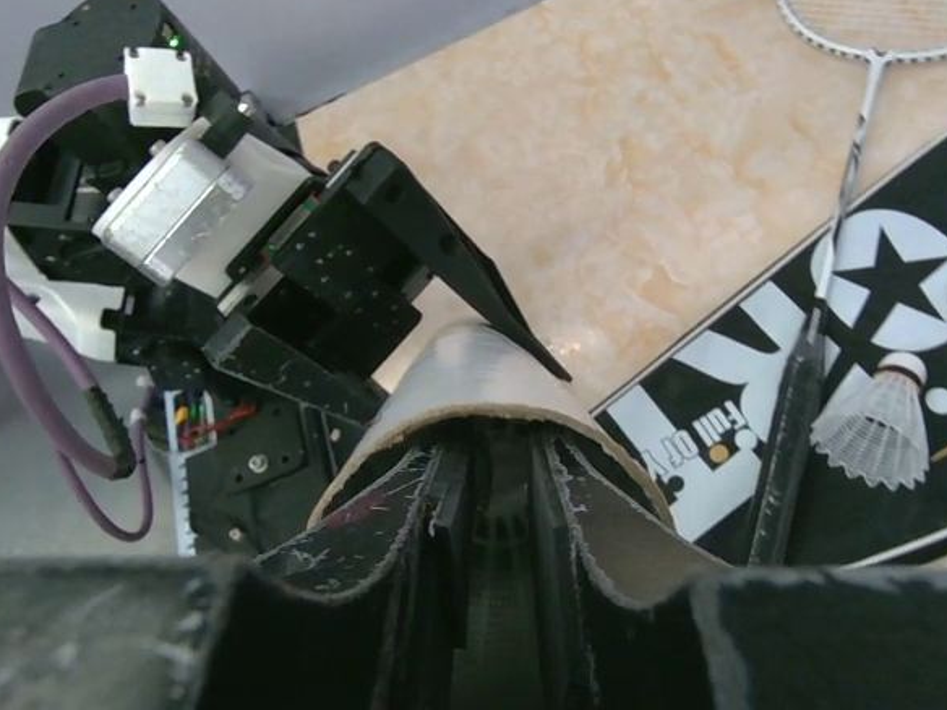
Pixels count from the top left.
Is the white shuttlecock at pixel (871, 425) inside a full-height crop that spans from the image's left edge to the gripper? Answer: no
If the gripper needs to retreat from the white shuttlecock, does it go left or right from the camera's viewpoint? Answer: left
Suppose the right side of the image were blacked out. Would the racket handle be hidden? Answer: yes
